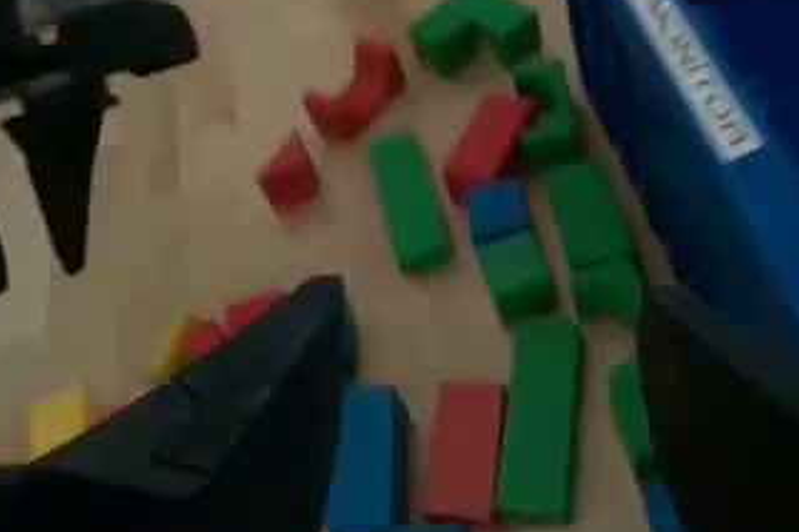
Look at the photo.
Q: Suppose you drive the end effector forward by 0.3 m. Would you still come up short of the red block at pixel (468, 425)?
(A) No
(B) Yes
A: A
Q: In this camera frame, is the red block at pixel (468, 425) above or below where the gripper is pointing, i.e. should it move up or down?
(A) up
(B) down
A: B
